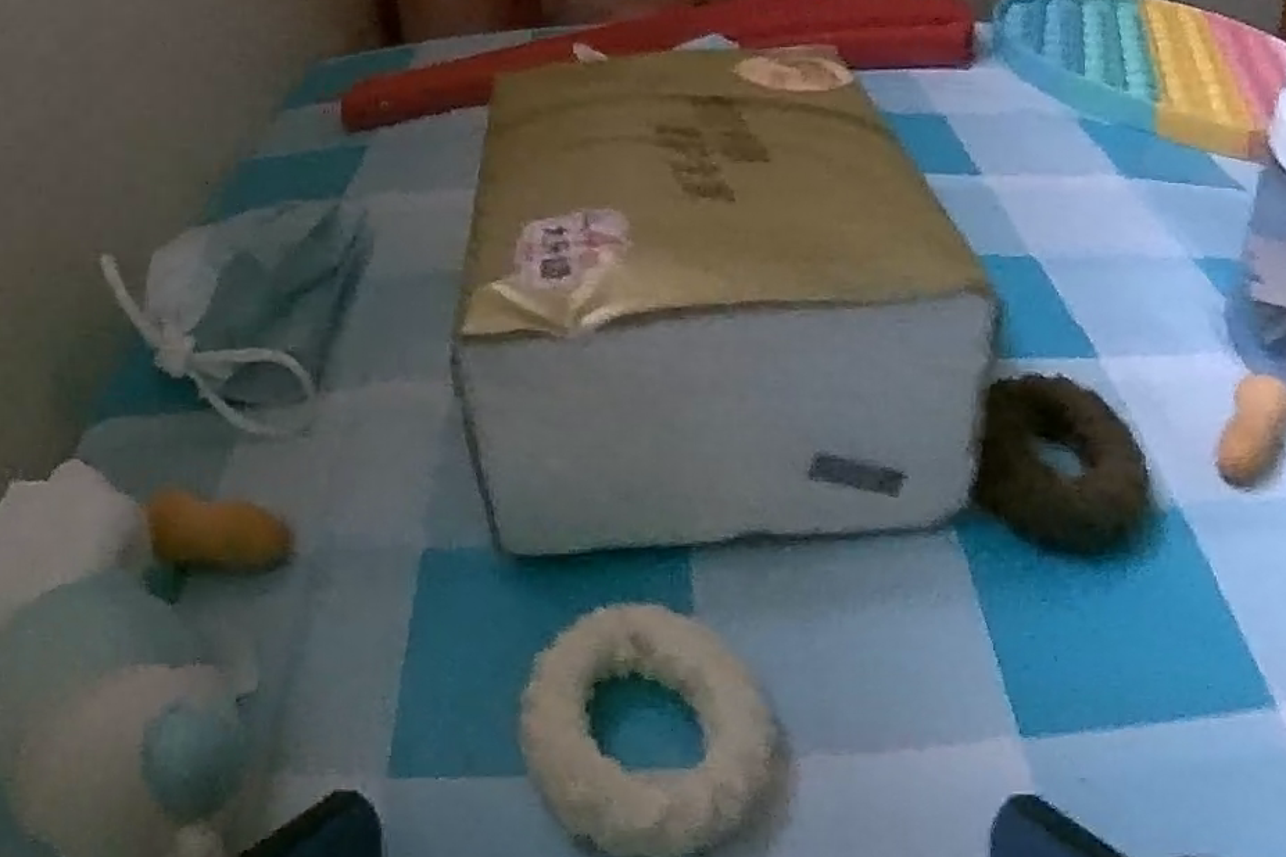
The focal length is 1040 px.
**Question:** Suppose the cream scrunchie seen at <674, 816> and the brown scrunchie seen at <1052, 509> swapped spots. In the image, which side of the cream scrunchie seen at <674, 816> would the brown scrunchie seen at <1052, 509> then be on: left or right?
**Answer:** left

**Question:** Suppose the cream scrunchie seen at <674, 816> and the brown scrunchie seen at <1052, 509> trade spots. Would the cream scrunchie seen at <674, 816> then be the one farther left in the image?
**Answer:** no

